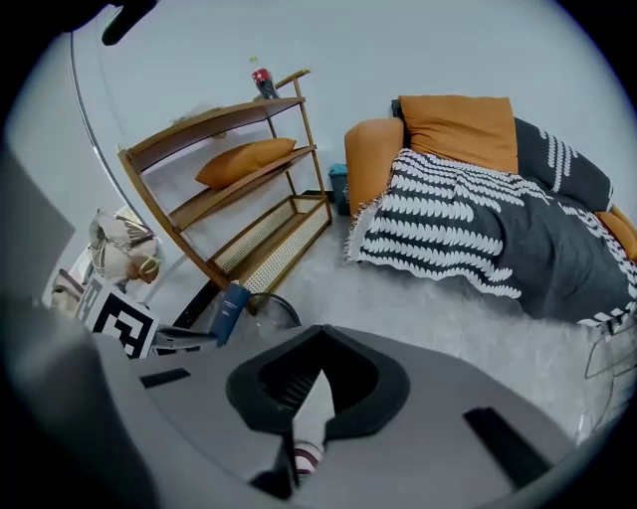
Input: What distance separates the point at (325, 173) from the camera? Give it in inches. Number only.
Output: 40.0
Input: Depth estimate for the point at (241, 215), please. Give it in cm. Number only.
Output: 73.7
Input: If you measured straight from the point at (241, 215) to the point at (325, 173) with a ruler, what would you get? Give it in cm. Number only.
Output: 65.7
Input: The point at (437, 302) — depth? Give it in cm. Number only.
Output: 48.0
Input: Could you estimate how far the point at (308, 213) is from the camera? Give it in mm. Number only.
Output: 704
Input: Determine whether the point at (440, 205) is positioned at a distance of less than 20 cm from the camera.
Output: Nope
